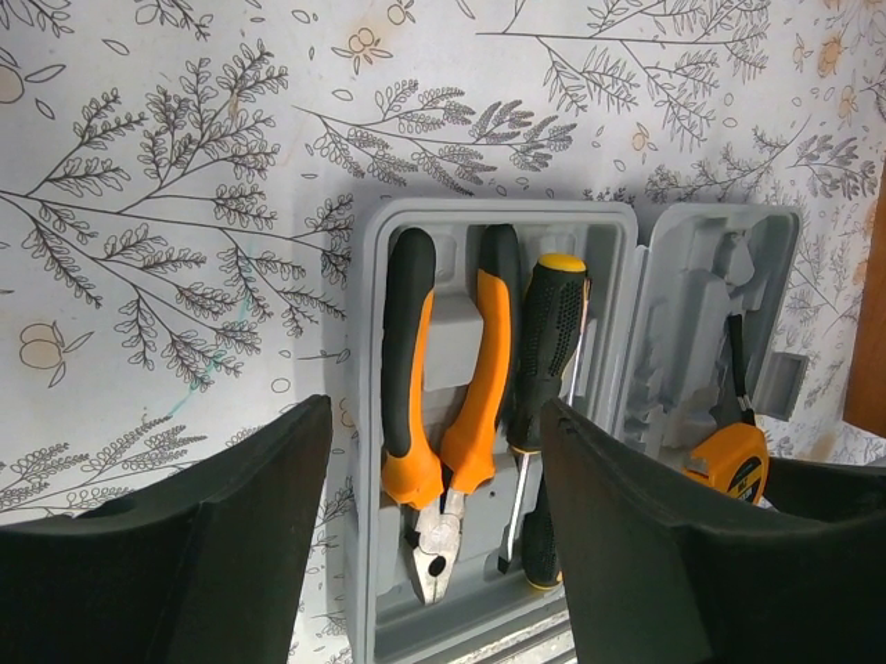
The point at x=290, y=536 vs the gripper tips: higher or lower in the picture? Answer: Lower
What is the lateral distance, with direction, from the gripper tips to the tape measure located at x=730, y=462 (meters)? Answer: Right by 0.154 m
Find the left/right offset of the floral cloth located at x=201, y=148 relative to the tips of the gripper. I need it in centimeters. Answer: Left by 6.6 cm
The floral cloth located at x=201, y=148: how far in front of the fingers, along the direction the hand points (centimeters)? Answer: Roughly 5.9 cm
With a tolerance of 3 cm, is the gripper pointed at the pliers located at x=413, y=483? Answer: No
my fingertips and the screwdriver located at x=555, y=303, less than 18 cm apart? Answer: Yes
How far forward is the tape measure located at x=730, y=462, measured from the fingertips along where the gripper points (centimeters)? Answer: Roughly 4.9 cm
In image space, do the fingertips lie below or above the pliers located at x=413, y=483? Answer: Above
